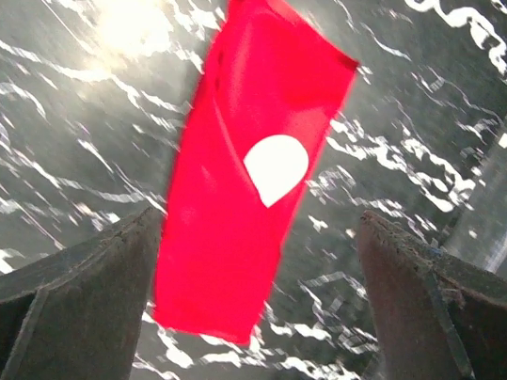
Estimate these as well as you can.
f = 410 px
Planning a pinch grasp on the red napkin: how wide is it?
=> 10 centimeters.
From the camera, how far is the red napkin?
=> 29 centimeters.
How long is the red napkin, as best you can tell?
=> 24 centimeters.
